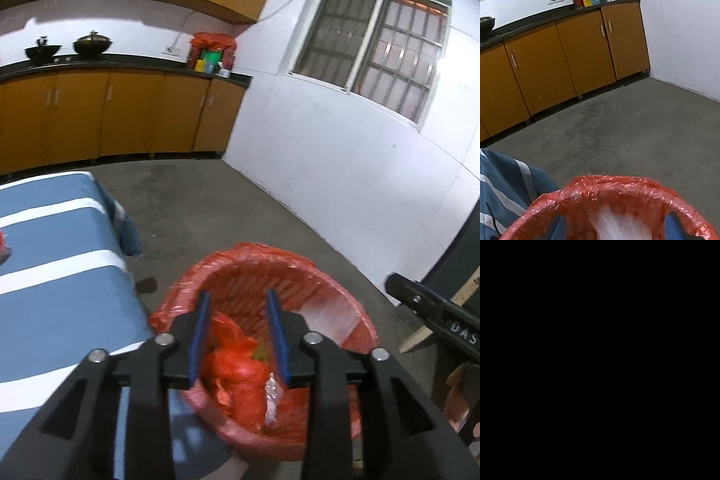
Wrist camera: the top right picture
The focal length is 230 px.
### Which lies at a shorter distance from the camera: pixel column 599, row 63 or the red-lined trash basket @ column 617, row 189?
The red-lined trash basket @ column 617, row 189.

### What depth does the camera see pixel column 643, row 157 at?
About 1.12 m.

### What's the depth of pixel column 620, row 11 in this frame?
About 1.76 m.

